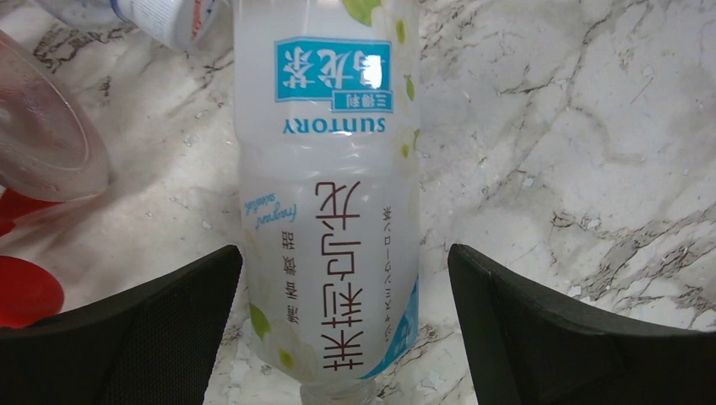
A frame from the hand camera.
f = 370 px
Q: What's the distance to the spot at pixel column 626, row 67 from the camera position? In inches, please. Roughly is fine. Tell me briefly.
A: Depth: 7 inches.
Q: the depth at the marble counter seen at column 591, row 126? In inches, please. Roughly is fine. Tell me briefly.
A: The marble counter seen at column 591, row 126 sits about 7 inches away.
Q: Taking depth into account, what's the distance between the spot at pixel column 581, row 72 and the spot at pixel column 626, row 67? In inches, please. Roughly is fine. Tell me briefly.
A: I get 1 inch.
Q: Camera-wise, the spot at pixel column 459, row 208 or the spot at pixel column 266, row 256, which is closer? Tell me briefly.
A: It's the spot at pixel column 266, row 256.
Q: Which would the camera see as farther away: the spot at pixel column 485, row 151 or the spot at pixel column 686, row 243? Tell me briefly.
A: The spot at pixel column 686, row 243 is further away.
